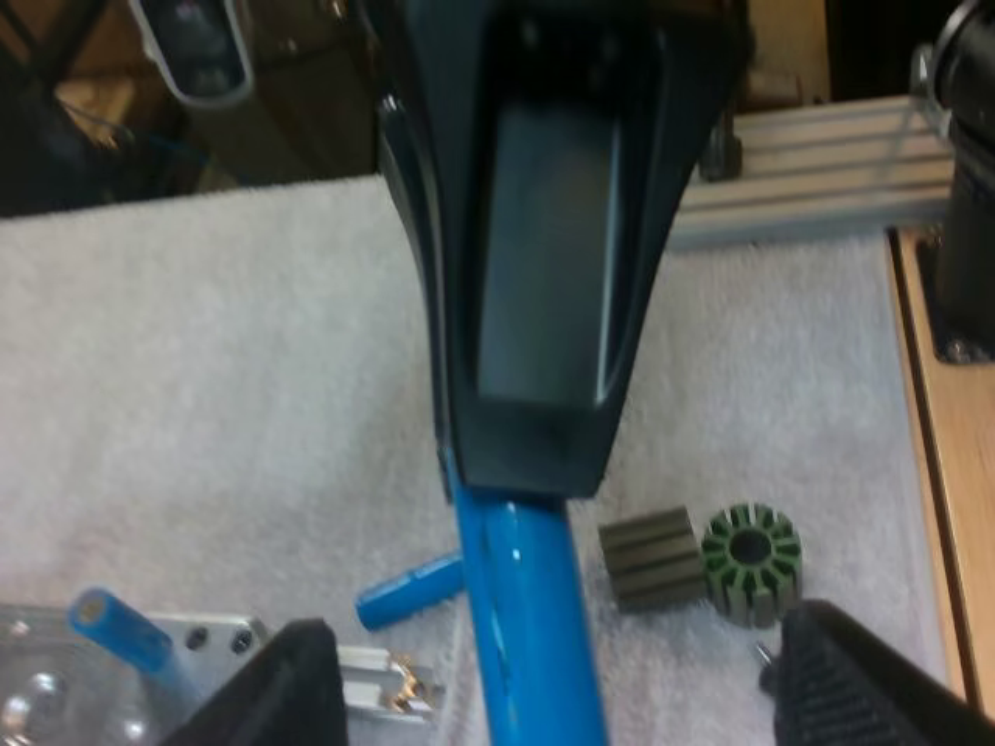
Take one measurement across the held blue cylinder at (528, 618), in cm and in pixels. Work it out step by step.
Real size ~ 1.7 cm
Endpoints: (475, 627), (584, 609)
Size in the image = sqrt((584 - 475)**2 + (627 - 609)**2) = 110 px
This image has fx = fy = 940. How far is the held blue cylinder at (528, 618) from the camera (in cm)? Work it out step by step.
Distance from the camera = focal length * real size / size in the image = 940 * 1.7 / 110 = 14.5 cm
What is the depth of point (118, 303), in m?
0.628
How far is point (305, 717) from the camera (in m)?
0.094
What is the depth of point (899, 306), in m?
0.484
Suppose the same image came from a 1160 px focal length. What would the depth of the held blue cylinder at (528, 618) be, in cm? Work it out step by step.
Distance from the camera = focal length * real size / size in the image = 1160 * 1.7 / 110 = 17.9 cm
